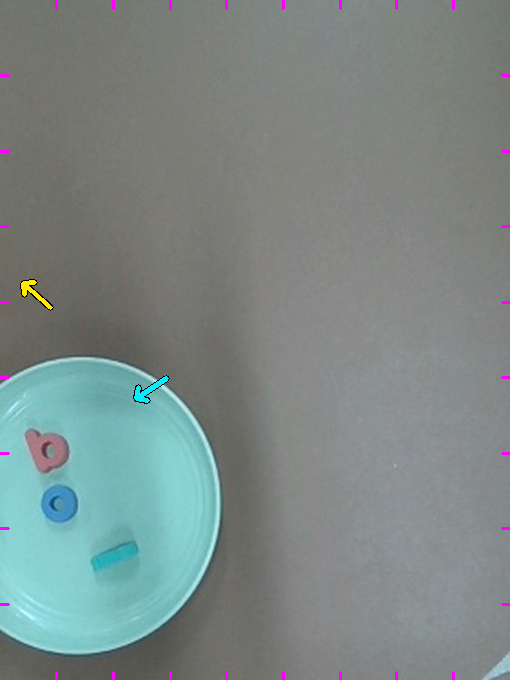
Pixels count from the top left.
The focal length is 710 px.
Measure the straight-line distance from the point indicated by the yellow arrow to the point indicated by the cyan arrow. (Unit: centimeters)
approx. 12.8cm
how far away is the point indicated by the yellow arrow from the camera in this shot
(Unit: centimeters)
approx. 52.4cm
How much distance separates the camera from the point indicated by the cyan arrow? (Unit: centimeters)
approx. 48.2cm
